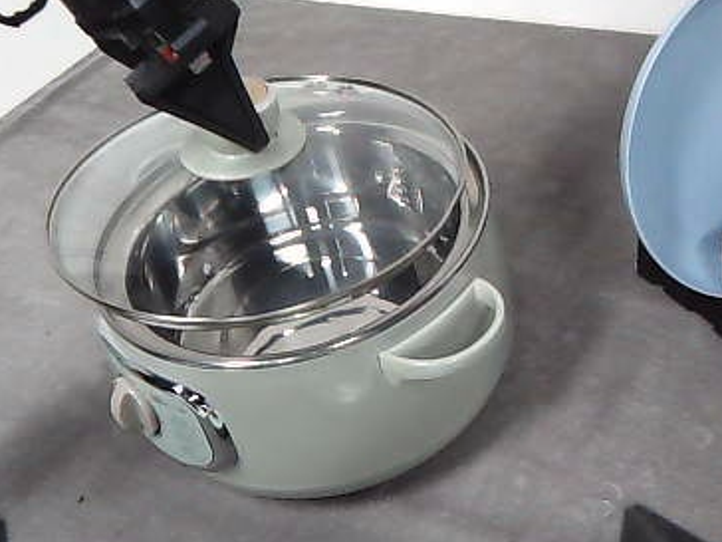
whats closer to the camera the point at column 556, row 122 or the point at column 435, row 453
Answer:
point at column 435, row 453
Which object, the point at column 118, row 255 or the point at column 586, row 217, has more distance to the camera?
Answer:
point at column 586, row 217
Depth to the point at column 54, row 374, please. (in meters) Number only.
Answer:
0.661
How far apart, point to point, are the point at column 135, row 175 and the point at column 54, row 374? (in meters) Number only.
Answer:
0.191
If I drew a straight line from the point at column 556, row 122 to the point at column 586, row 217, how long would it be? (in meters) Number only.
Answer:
0.128
